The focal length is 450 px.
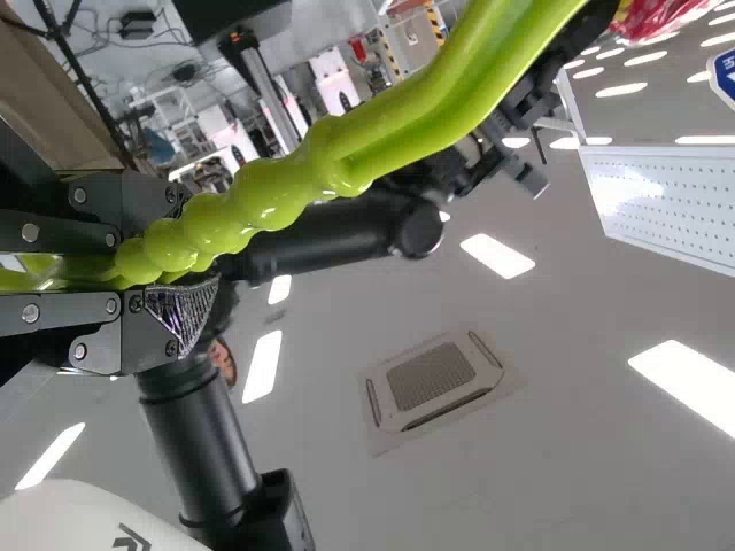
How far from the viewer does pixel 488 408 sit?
97.25 inches

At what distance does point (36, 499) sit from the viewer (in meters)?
0.265

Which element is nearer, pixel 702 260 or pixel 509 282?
pixel 702 260

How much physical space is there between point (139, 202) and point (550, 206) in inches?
181.69

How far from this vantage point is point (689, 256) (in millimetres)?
680

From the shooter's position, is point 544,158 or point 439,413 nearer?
point 439,413

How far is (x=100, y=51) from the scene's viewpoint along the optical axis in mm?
2902

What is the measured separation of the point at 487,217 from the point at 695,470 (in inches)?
129.13

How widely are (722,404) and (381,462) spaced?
63.38 inches

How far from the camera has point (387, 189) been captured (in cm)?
52.9

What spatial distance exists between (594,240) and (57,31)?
3467 millimetres

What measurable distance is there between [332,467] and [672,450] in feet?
5.511

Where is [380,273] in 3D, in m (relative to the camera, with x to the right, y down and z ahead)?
(0.142, 0.027, 4.600)

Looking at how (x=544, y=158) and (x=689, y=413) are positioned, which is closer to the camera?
(x=689, y=413)

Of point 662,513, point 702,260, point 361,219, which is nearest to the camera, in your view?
point 361,219

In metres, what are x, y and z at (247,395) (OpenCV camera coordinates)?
(-0.963, 1.006, 3.639)

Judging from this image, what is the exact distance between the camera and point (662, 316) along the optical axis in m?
2.507

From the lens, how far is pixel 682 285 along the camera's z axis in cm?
265.3

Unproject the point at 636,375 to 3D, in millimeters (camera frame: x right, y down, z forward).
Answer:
(1348, 524, 2232)

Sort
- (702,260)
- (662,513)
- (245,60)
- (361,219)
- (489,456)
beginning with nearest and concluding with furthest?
1. (361,219)
2. (702,260)
3. (662,513)
4. (489,456)
5. (245,60)

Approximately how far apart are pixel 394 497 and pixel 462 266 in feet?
7.414

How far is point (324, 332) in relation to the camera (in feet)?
13.136

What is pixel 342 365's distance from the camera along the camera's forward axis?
11.298 feet
